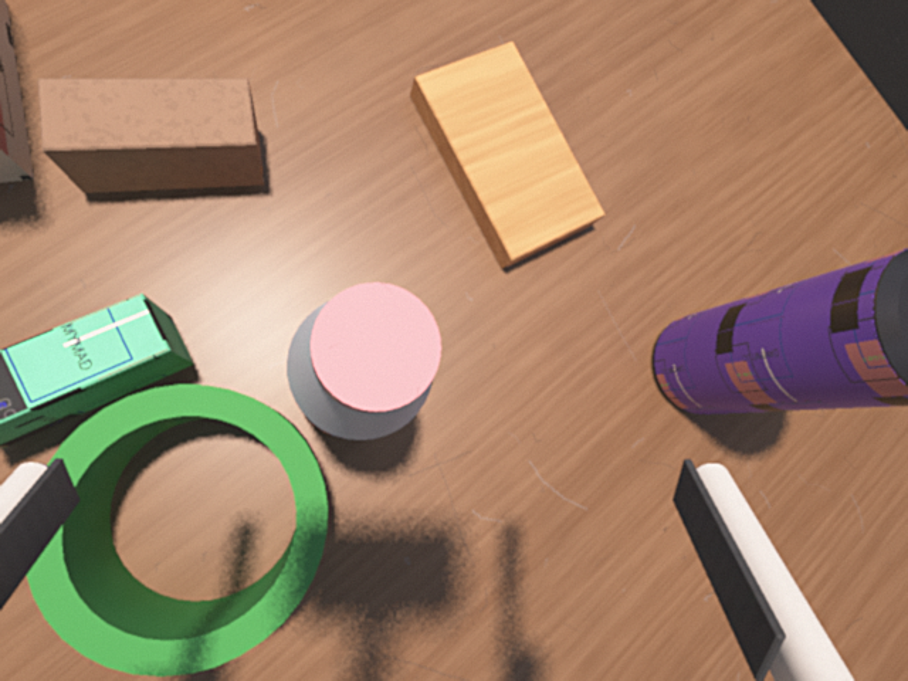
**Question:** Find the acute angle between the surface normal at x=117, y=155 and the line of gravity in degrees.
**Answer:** approximately 89°

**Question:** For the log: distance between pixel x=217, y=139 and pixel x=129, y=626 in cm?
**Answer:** approximately 18.3 cm

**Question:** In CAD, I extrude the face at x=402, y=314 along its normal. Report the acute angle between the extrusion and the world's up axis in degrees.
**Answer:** approximately 0°

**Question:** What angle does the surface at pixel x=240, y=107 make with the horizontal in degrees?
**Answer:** approximately 0°

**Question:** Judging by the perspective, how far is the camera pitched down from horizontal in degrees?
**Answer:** approximately 74°

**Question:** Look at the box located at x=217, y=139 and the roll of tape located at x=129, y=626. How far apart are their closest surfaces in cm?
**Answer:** approximately 9.4 cm

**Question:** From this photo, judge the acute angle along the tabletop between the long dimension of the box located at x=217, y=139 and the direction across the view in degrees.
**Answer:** approximately 9°

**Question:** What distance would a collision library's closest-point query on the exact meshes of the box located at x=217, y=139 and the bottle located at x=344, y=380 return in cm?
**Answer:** approximately 8.1 cm

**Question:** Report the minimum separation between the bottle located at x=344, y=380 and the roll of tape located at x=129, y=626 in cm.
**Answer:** approximately 0.6 cm

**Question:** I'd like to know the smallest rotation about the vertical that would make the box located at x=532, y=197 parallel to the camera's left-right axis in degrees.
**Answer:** approximately 61°

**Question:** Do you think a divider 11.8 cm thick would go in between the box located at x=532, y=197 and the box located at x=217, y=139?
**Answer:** no

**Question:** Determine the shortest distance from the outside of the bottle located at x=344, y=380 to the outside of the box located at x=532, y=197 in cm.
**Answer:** approximately 7.6 cm

